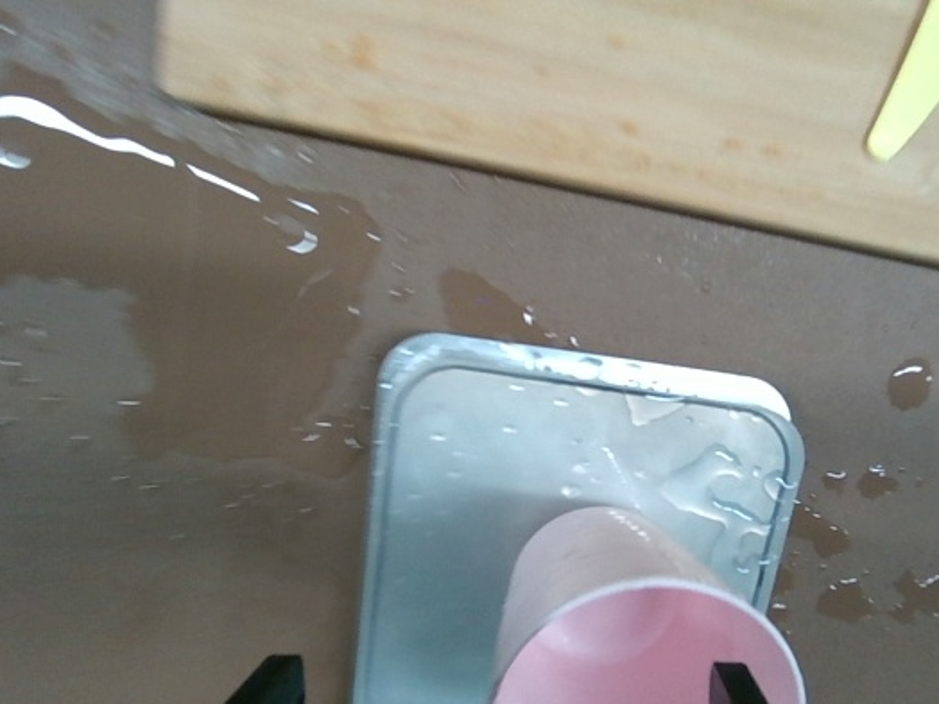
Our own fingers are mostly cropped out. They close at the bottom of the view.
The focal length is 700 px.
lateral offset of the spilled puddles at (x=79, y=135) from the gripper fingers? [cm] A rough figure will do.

15 cm to the left

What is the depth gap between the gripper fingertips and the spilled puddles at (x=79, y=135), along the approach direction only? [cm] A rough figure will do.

8 cm

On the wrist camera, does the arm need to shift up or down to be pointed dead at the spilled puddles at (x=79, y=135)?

up

